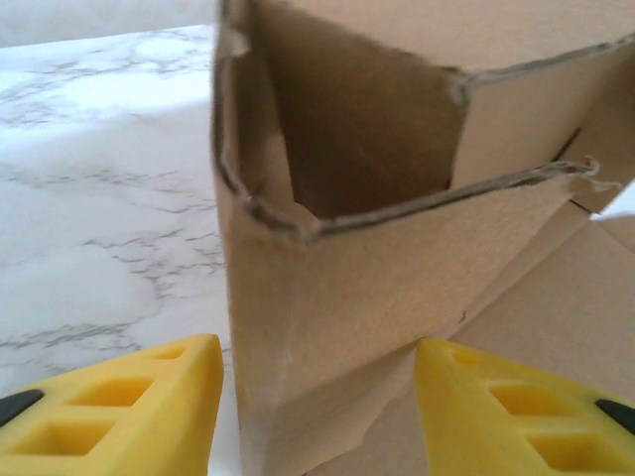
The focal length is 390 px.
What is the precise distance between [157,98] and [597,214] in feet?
1.112

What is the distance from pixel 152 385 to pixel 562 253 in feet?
0.938

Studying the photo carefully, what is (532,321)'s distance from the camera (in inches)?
9.16

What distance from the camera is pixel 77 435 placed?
0.060 m

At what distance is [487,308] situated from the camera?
23.1 centimetres

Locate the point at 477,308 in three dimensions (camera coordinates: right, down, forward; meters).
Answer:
(0.096, 0.043, 0.229)

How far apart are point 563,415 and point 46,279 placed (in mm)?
214

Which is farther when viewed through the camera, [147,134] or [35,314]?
[147,134]

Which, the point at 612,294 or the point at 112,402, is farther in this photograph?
the point at 612,294

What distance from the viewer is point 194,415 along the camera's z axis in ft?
0.252

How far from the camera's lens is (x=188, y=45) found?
0.318 m

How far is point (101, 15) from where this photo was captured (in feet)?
0.998

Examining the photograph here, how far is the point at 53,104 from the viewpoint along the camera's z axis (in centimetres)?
25.3

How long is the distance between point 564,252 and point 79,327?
30.1 centimetres

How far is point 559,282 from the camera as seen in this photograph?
0.255 meters

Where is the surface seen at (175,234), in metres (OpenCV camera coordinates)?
(-0.079, -0.001, 0.217)

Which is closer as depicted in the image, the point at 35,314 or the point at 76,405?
the point at 76,405
